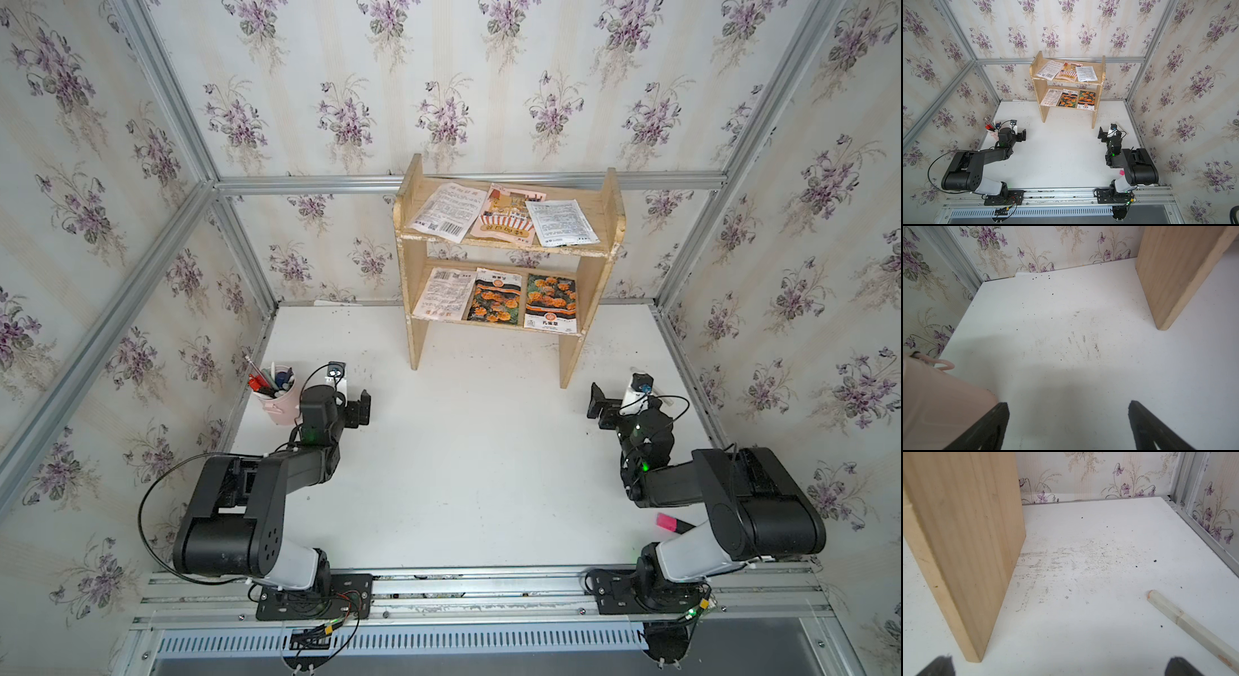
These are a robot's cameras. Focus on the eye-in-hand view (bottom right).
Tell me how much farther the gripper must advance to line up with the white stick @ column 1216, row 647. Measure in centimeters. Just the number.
8.3
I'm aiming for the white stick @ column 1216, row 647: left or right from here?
right
